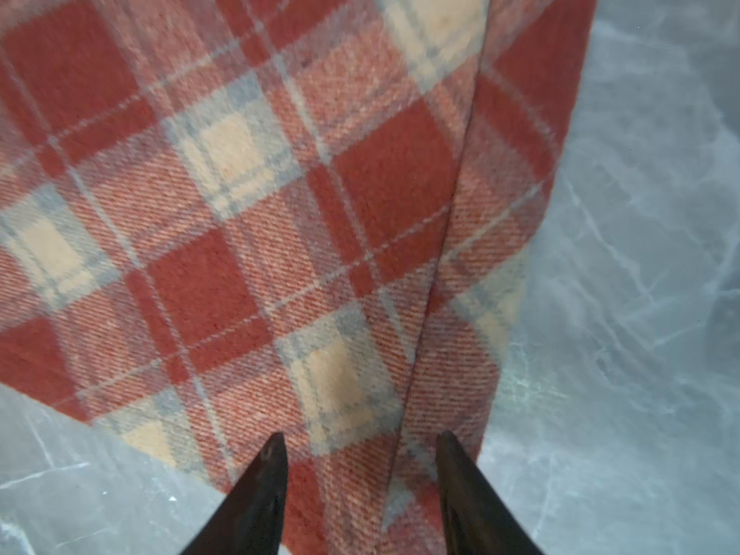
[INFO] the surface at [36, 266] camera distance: 13.0 centimeters.
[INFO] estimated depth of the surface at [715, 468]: 11.6 centimeters.
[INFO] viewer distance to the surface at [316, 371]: 12.8 centimeters.
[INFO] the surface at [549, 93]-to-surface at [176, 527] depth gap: 3.3 centimeters.
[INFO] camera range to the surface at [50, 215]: 12.6 centimeters.
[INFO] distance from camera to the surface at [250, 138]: 11.7 centimeters.
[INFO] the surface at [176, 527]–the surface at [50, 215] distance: 14.0 centimeters.
